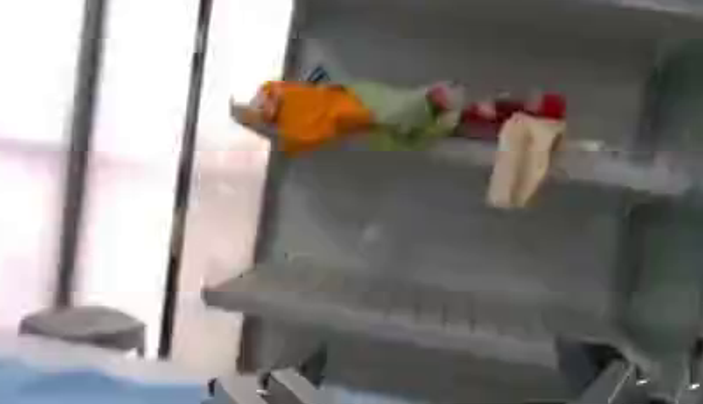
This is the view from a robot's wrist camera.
(1) Say which is more distant from the camera: the shirt located at <317, 115> or the point at <505, 51>.
(A) the shirt located at <317, 115> (B) the point at <505, 51>
Solution: B
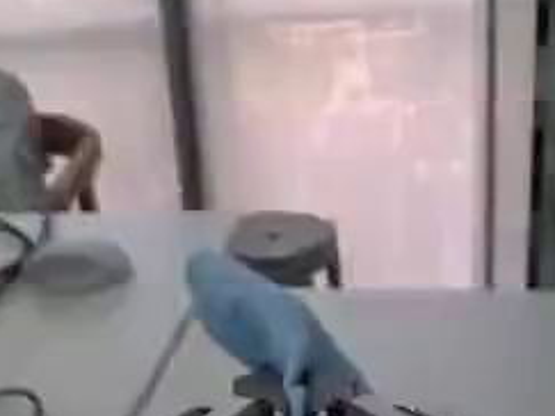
(2) Say which is more distant from the camera: the point at <400, 298> or the point at <508, 161>.
(A) the point at <508, 161> (B) the point at <400, 298>
Solution: A
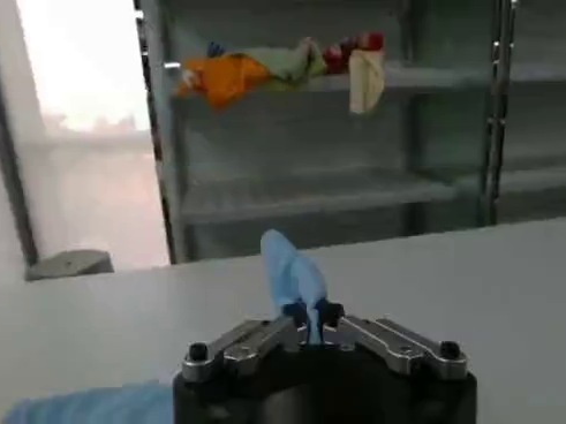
(3) Say which is more distant from the camera: the point at <498, 248> or the point at <5, 141>.
(A) the point at <498, 248> (B) the point at <5, 141>
Solution: B
